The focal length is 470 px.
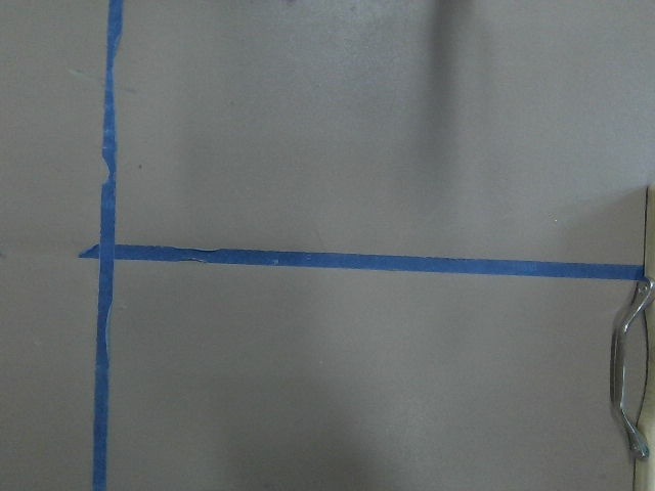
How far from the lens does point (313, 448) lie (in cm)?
31.8

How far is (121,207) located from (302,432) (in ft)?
0.634

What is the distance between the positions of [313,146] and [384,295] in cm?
10.9

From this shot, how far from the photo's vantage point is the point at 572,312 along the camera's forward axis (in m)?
0.312

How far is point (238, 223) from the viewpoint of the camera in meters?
0.314

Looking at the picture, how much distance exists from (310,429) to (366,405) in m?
0.041

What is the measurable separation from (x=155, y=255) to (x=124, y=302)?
0.038m

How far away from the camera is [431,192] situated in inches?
12.27

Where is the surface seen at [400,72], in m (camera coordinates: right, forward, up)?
(0.047, 0.309, 0.112)

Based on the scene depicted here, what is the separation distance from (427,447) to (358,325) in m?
0.094

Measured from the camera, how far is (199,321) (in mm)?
316

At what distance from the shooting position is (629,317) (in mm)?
311

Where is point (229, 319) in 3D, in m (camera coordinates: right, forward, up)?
(-0.066, 0.316, -0.051)

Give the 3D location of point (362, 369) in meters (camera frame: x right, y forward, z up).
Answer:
(0.023, 0.316, -0.084)

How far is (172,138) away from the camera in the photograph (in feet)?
1.026

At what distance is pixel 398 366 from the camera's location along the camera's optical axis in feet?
1.035

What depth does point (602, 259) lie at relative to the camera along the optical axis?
31.1 cm

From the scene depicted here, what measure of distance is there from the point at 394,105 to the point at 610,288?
0.186 metres
